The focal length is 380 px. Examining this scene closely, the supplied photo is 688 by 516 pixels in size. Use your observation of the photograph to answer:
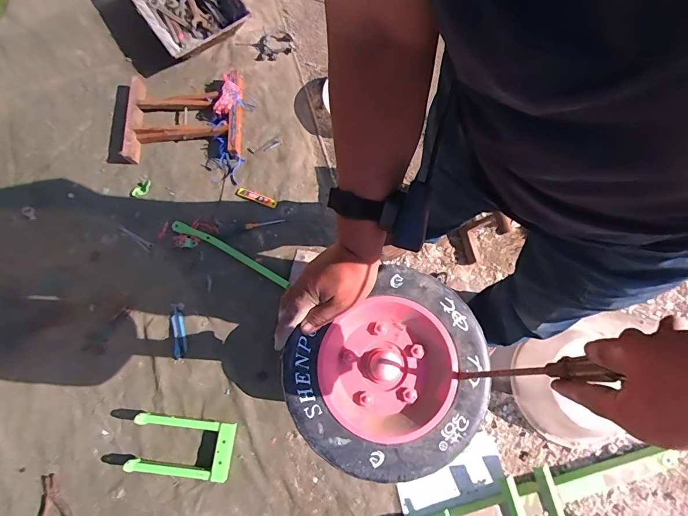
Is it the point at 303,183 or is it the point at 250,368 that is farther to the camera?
the point at 303,183

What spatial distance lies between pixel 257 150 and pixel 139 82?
1.532 ft

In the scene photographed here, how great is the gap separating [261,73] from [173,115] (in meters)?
0.332

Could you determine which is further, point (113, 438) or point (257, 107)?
point (257, 107)

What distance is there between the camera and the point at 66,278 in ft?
3.890

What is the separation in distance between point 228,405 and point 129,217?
0.669 m

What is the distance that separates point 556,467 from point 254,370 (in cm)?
87.8

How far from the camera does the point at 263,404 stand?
3.592ft

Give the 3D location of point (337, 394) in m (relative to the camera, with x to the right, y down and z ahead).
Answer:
(-0.007, 0.157, 0.443)

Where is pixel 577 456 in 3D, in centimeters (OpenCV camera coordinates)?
(63.8, 54.3, 105.0)

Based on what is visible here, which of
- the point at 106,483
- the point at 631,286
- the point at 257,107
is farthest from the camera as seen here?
the point at 257,107

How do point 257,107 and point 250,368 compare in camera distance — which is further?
point 257,107

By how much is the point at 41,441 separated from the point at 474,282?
1.331 m

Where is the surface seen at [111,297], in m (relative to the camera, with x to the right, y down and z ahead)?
(-0.720, 0.121, 1.188)

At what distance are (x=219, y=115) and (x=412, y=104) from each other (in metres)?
1.073

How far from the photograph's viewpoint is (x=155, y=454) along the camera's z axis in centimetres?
107.9

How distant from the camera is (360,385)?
0.471 metres

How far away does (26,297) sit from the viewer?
3.849ft

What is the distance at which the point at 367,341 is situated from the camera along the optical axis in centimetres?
48.6

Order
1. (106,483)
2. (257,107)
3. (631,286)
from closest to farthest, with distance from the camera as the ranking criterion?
(631,286)
(106,483)
(257,107)

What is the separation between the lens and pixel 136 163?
129.6cm

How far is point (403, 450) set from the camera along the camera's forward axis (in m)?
0.426

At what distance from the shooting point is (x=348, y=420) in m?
0.431
